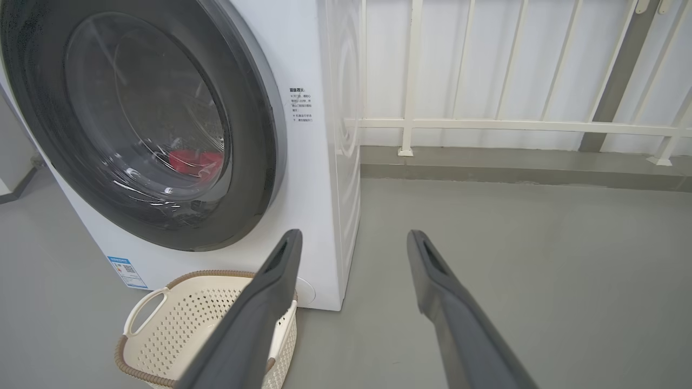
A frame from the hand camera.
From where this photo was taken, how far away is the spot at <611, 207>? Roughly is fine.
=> 38 inches
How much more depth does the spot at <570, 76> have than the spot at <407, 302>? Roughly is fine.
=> 17 inches
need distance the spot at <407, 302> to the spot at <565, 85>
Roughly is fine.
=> 47 inches
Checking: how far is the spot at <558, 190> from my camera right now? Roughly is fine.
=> 43 inches
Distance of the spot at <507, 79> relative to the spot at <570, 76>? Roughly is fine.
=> 10 inches
